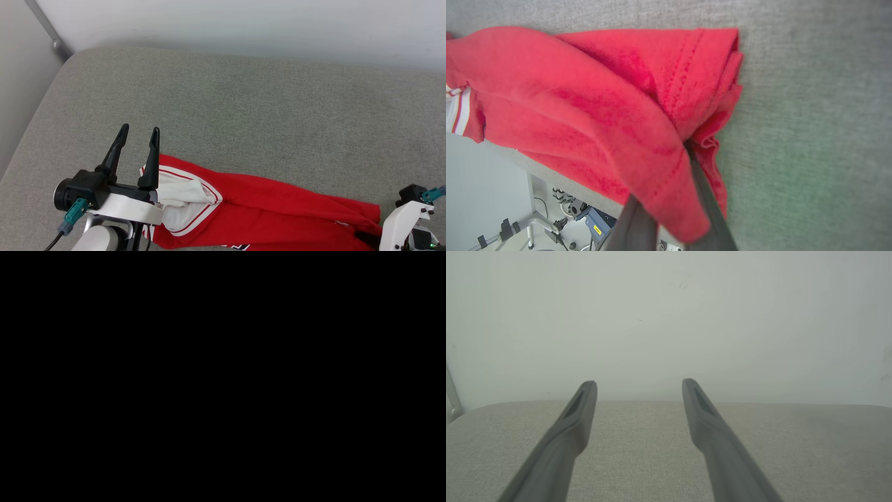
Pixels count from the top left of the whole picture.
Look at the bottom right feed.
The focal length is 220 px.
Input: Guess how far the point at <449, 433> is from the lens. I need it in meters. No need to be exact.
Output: Approx. 0.35m.
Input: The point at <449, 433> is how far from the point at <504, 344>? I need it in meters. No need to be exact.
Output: Approx. 0.29m.
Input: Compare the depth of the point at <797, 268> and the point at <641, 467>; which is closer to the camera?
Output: The point at <641, 467>.
